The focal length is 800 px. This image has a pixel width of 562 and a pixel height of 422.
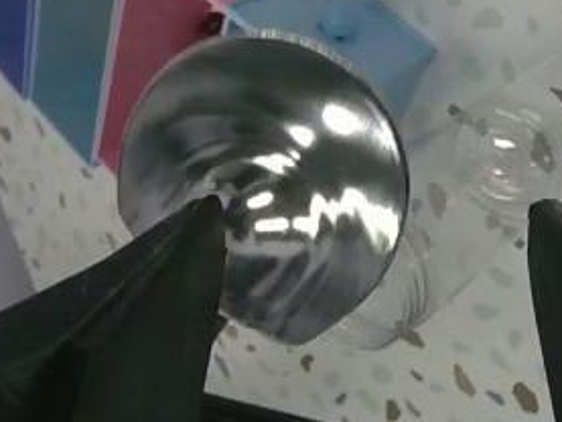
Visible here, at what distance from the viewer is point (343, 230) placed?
0.592ft

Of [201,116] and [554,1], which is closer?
[201,116]

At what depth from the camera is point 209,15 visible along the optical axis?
47.1 centimetres

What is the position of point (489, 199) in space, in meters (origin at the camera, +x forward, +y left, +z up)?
(0.394, -0.105, 0.005)

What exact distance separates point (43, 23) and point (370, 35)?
0.755 ft

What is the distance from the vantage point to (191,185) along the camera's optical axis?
0.619 ft

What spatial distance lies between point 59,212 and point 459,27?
1.599ft

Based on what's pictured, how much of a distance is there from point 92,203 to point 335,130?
0.554 meters

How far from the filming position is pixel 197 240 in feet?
0.419

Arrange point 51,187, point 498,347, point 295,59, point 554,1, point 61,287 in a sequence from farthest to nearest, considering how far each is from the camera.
point 51,187 → point 498,347 → point 554,1 → point 295,59 → point 61,287

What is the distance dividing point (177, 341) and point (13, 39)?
501 mm

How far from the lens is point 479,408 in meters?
0.463

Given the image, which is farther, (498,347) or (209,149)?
(498,347)

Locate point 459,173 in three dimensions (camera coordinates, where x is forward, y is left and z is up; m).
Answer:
(0.401, -0.091, 0.019)

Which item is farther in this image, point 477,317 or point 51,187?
point 51,187

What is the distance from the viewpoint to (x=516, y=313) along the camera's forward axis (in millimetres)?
414

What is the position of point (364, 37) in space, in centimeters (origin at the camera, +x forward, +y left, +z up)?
(36.8, -3.9, 8.2)

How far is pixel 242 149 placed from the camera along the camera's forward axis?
182 mm

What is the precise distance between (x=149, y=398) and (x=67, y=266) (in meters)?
0.704

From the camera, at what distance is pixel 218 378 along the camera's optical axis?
67.1cm

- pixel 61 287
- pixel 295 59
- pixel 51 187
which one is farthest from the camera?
pixel 51 187

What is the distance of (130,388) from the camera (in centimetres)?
9.8

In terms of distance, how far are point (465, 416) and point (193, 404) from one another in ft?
1.241
